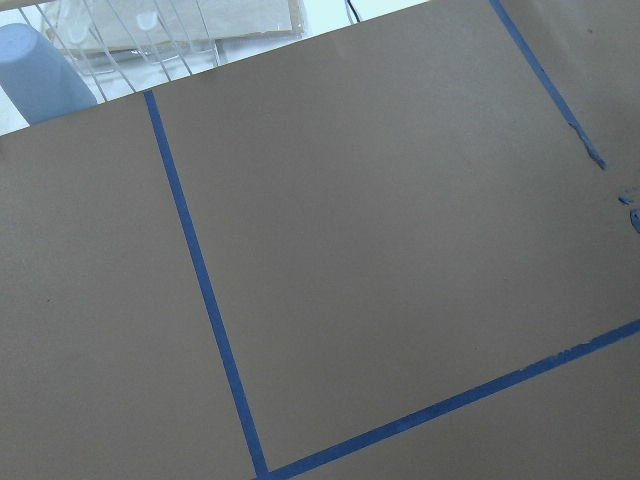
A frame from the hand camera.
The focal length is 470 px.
Tell me if pixel <61, 250> is nearer to the camera than 700 millimetres. True or false?
true
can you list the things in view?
a grey-brown board, blue tape-like strips, a light blue rounded object, some clear prongs, a pale packet-like item and a bit of dark cable.
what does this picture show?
a plain grey-brown surface marked with blue lines, with a light blue rounded object and some clear and white items beyond its top edge.
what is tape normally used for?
sticking things or marking lines
i need the depth for the point at <41, 80>
465 millimetres from the camera.
